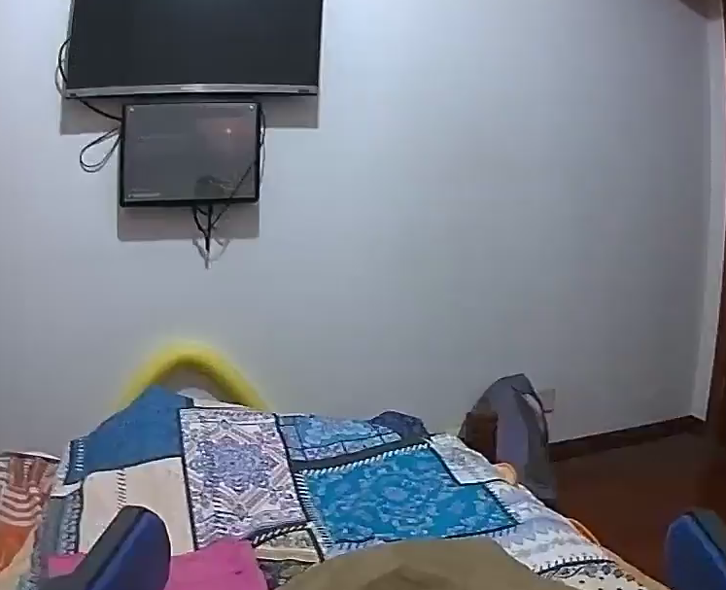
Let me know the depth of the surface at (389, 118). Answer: 1.8 m
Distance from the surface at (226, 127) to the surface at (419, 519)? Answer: 1.2 m
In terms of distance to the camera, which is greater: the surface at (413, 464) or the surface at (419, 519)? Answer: the surface at (413, 464)
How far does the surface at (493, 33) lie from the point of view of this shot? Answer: 1.9 m
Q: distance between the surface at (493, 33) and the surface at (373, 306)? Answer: 1.0 m
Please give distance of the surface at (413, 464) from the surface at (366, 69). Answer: 1.3 m
